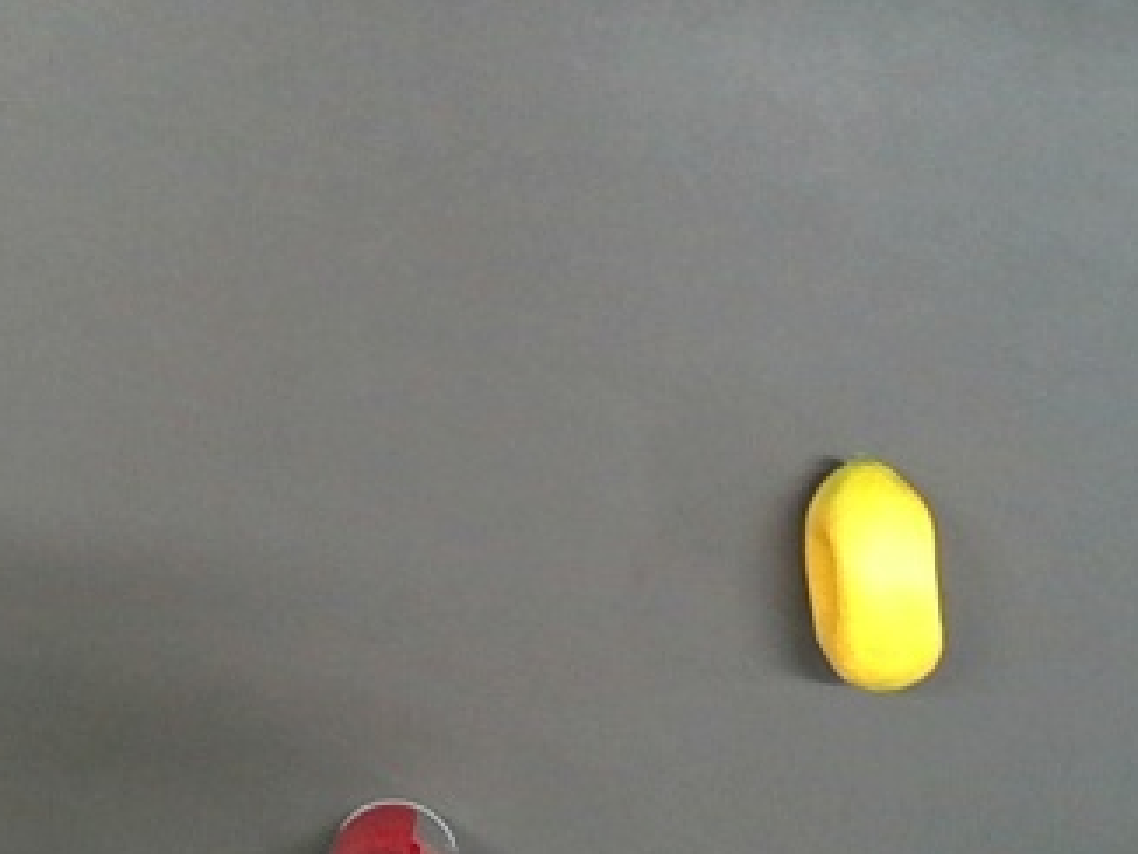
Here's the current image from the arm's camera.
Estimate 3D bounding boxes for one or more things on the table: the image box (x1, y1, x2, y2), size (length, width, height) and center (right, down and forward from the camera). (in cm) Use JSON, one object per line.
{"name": "yellow mouse", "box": [805, 458, 942, 693], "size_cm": [8.1, 4.2, 5.1], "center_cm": [10.8, 5.2, 51.9]}

